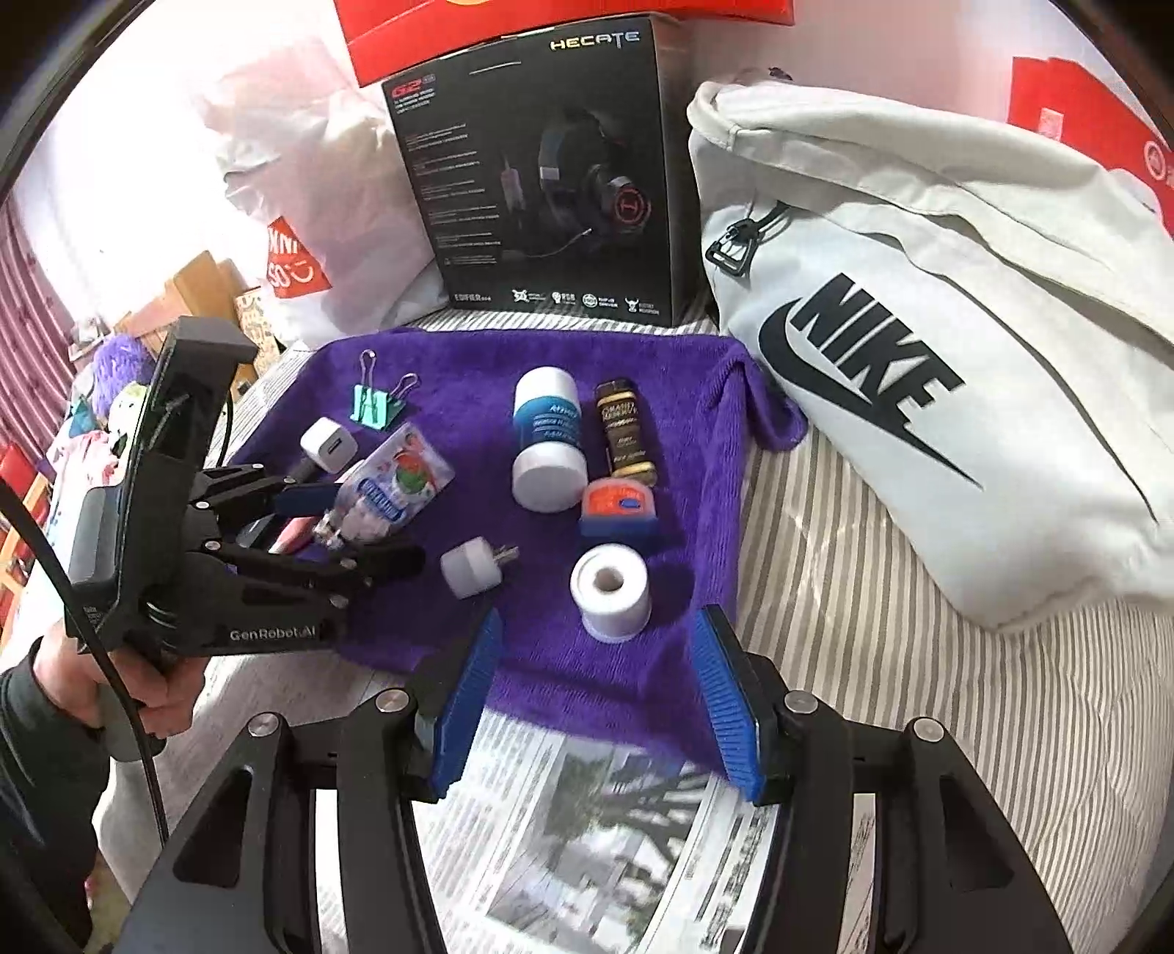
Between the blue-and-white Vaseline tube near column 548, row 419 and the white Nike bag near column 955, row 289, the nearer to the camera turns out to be the white Nike bag.
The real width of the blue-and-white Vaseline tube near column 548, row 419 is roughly 30 mm.
